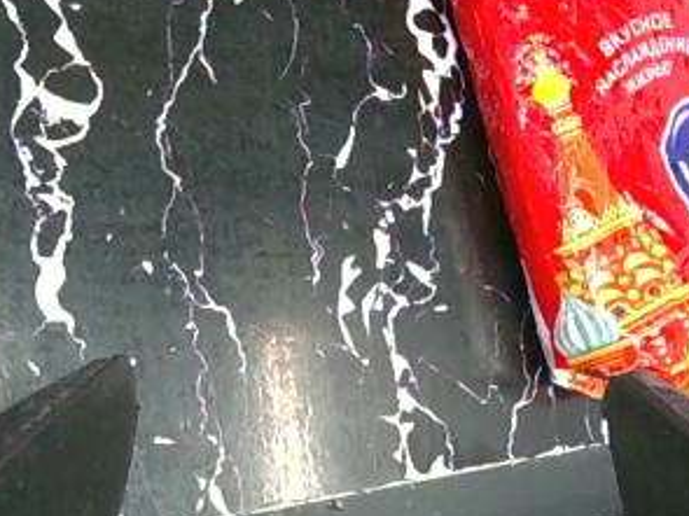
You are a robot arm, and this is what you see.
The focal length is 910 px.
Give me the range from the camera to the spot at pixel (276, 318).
It's roughly 12.3 inches from the lens.
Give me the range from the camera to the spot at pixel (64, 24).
It's roughly 11.2 inches from the lens.
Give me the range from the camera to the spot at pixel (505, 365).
It's roughly 14.6 inches from the lens.
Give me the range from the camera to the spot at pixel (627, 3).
It's roughly 14.7 inches from the lens.
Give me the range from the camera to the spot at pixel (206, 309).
It's roughly 11.7 inches from the lens.
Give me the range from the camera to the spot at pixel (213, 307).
It's roughly 11.8 inches from the lens.
